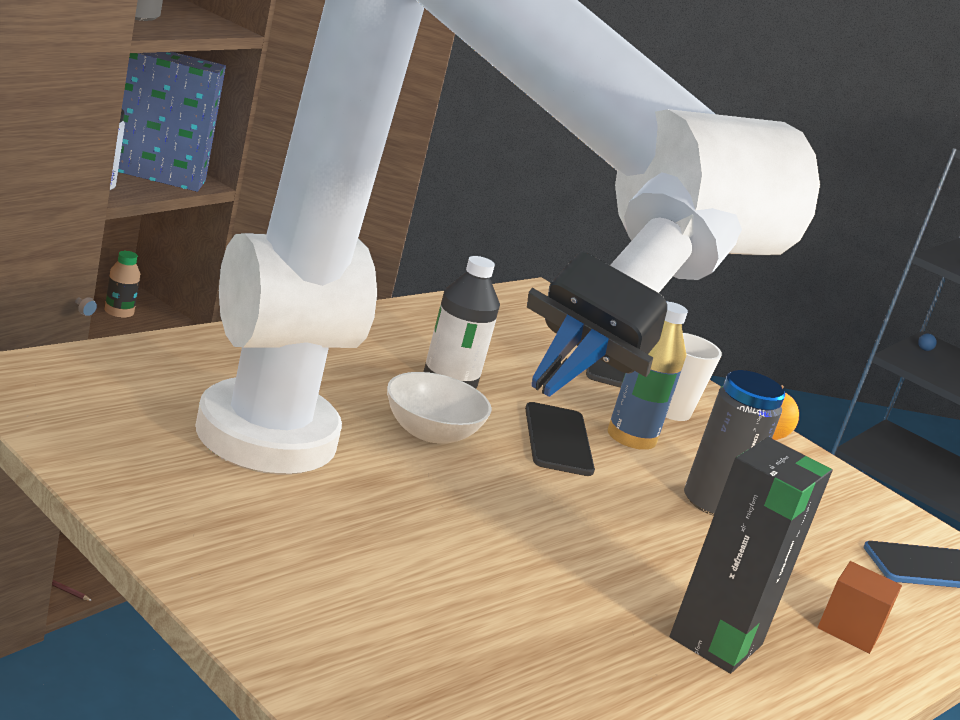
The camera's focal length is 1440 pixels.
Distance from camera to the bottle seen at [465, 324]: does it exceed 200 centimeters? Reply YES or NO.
NO.

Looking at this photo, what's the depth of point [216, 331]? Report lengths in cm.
165

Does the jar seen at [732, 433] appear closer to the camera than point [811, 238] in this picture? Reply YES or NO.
YES.

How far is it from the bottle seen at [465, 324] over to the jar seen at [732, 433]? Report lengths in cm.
33

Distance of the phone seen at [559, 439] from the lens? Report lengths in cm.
160

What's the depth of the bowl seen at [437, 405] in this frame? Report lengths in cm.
159

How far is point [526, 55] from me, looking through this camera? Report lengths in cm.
114

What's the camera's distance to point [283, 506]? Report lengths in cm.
135

